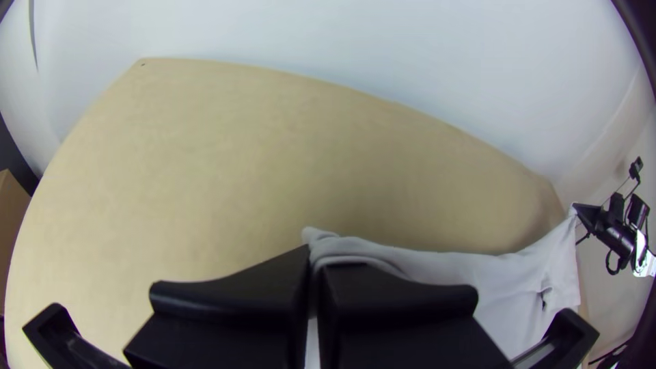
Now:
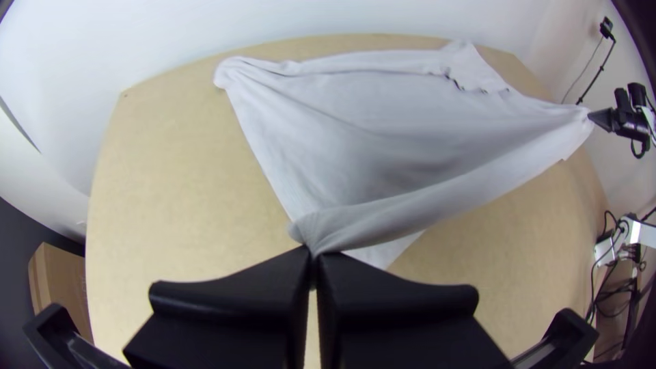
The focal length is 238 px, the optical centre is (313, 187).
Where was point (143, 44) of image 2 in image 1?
[191, 10]
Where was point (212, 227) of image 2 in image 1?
hidden
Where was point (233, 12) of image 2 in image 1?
[317, 26]
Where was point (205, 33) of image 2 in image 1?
[270, 35]
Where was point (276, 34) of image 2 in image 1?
[350, 78]
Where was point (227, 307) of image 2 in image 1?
on the gripper
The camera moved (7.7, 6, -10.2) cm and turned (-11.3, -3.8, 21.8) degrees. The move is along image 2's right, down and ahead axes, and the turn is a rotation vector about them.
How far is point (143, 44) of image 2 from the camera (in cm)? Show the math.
Same point in image 1: (191, 10)
Lens distortion: too large to triangulate
Depth by eye ~ 31.0 cm
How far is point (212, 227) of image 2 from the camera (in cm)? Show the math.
Same point in image 1: hidden, so can't triangulate
Depth by eye ~ 23.8 cm
